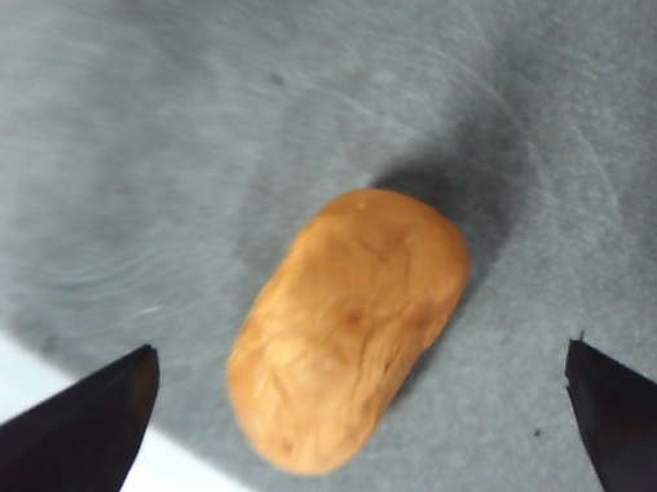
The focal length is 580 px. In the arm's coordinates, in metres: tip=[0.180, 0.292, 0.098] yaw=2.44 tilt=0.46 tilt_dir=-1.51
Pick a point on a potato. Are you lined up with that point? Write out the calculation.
Potato: at (349, 326)
Spot straight below the gripper: (400, 334)
Offset right in the image ≈ -0.013 m
Offset up in the image ≈ 0.001 m
Image right, in the arm's axes = (cos(yaw), sin(yaw)) = (cos(2.44), sin(2.44)) = (-0.764, 0.645)
Image up, in the arm's axes = (-sin(yaw), cos(yaw)) = (-0.645, -0.764)
Move = offset right * image right + offset up * image up = -0.013 * (-0.764, 0.645) + 0.001 * (-0.645, -0.764) = (0.009, -0.009) m
Target = tip + move = (0.180, 0.292) + (0.009, -0.009) = (0.189, 0.283) m
Distance to move = sqrt(0.009^2 + (-0.009)^2) = 0.013 m
Lined up (within 0.02 m)? 0.013 < 0.02, so yes
